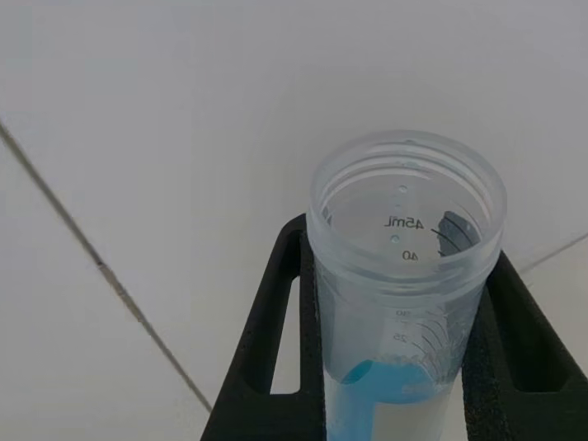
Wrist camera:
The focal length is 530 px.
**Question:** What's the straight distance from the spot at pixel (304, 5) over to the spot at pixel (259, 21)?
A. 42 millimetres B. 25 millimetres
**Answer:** B. 25 millimetres

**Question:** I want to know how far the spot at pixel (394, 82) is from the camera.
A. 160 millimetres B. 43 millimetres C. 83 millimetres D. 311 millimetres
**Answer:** D. 311 millimetres

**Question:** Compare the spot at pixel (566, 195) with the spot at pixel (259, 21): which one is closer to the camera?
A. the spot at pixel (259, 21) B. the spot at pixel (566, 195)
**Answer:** A. the spot at pixel (259, 21)

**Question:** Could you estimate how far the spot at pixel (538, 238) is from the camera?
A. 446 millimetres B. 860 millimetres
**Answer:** A. 446 millimetres

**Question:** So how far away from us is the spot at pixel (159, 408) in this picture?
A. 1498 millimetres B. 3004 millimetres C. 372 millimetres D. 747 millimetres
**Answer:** C. 372 millimetres

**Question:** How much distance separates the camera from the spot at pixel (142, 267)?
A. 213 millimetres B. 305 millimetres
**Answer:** B. 305 millimetres

